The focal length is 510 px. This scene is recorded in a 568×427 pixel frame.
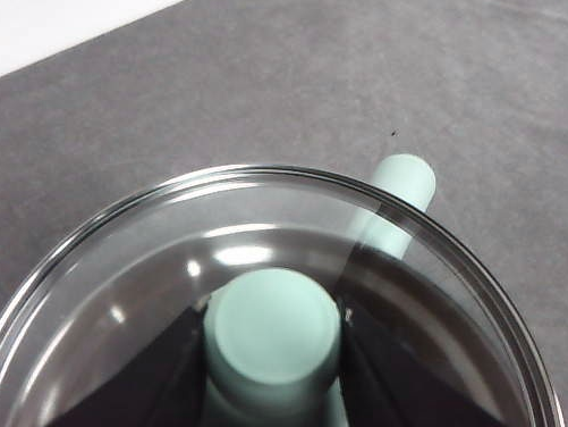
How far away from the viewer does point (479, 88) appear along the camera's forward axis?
506 millimetres

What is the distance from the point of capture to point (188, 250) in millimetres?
179

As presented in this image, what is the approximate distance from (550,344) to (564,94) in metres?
0.281

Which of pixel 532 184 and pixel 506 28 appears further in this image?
pixel 506 28

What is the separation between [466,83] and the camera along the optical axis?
510 millimetres

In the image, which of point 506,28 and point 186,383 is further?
point 506,28

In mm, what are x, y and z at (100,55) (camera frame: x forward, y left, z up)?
(489, 177, 153)

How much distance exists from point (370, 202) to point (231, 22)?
1.387 feet

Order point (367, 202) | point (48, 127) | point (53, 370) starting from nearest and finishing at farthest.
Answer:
point (53, 370) → point (367, 202) → point (48, 127)

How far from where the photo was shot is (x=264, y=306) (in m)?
0.111

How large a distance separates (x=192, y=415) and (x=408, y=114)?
414 millimetres

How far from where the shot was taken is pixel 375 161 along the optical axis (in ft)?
1.417

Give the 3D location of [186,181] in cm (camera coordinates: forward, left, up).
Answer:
(17.8, 3.4, 1.1)

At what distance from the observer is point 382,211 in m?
0.180

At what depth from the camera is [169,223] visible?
0.578 feet

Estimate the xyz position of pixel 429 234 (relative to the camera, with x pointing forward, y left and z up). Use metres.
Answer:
(0.173, -0.048, -0.007)

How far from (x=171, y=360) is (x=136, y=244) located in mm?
85

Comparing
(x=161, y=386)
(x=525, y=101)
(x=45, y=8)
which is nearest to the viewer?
(x=161, y=386)

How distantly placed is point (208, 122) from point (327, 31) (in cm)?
19.2

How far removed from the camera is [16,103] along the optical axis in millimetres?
437

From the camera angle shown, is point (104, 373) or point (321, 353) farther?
point (104, 373)

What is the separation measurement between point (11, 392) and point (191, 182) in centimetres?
8.2

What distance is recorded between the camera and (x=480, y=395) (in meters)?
0.155
